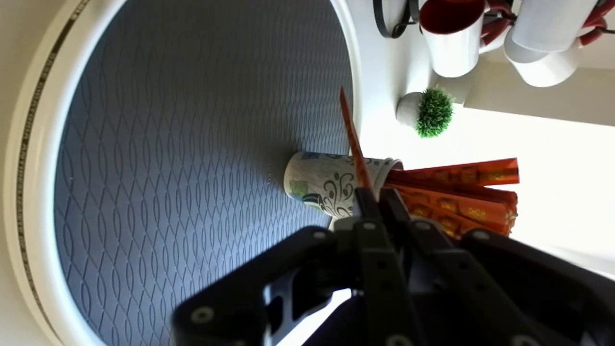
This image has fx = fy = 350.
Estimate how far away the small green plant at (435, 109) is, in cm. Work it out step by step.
Physical size ≈ 10.8 cm
Edge pixels: (432, 137), (438, 88)
Size in the image = √((438 - 432)² + (137 - 88)²) = 49 px
Distance from the camera = focal length × physical size / size in the image = 350 × 10.8 / 49 = 77.1 cm
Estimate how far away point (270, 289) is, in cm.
9.5
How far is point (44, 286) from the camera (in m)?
0.197
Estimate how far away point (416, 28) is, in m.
0.776
